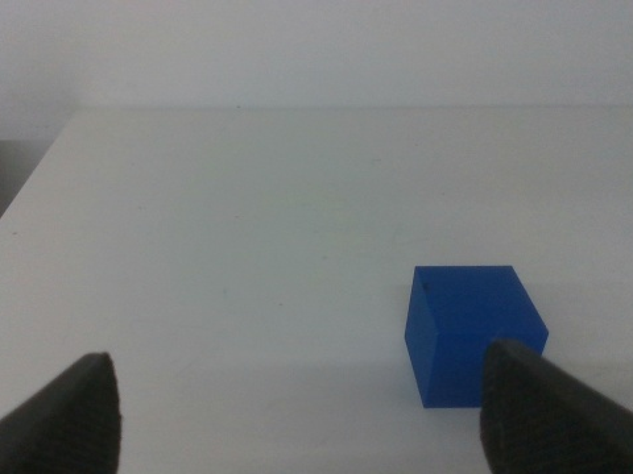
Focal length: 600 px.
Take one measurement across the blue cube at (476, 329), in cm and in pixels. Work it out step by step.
Actual span: about 6.9 cm
Edges: (476, 266), (476, 407)
Span in pixels = 407 - 266 = 141 px
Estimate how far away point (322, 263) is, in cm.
39.5
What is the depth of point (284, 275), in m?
0.384
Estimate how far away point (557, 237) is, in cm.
41.8
